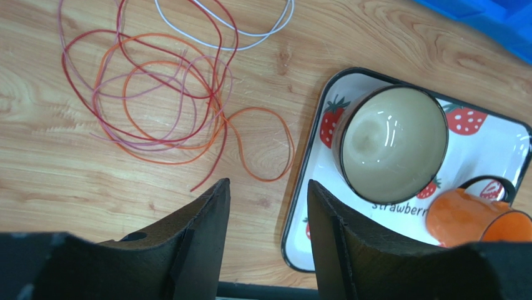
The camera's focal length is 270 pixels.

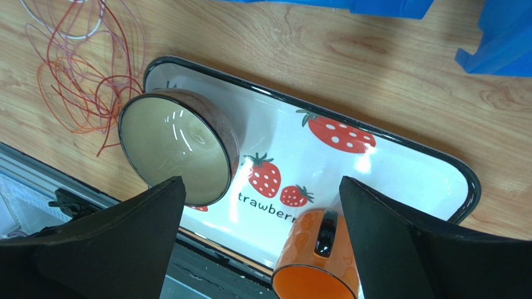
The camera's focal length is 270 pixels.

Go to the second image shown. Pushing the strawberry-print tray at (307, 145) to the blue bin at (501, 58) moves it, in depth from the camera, closer
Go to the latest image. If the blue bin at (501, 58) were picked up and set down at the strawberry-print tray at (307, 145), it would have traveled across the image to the left.
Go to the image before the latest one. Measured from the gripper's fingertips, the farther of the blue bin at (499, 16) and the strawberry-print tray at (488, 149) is the strawberry-print tray.
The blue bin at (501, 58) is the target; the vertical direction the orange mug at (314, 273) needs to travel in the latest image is up.
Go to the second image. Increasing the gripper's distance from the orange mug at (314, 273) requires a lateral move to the left.
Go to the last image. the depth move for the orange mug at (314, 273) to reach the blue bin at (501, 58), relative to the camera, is closer
